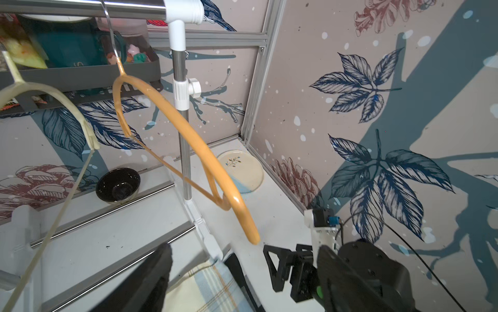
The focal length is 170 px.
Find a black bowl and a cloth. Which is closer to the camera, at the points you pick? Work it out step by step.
Black bowl: at (118, 184), depth ≈ 55.1 cm
Cloth: at (206, 290), depth ≈ 42.3 cm
Compare the depths: 42.3 < 55.1
Answer: cloth
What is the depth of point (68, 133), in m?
0.478
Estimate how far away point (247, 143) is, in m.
0.911
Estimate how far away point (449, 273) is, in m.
0.417
